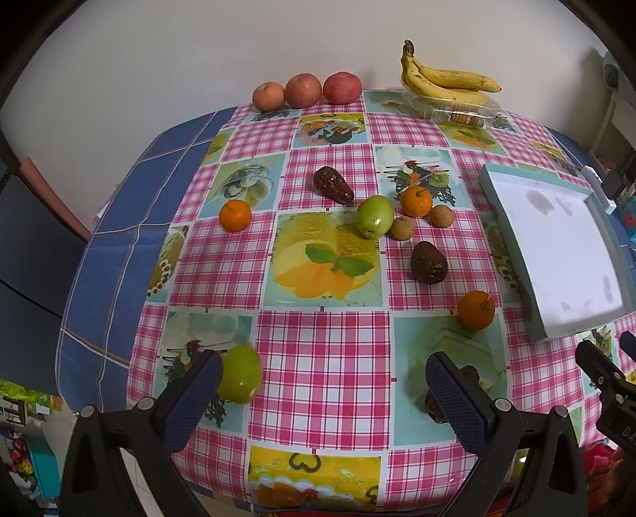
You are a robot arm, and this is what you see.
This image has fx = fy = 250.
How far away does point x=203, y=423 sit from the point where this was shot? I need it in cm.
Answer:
19 cm.
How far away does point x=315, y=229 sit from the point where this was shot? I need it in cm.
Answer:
26 cm.
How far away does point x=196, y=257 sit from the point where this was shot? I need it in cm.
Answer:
27 cm.
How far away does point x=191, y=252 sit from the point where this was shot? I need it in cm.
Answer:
28 cm.
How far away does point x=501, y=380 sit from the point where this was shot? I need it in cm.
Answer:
17 cm.
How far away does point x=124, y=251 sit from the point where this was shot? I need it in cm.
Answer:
30 cm.
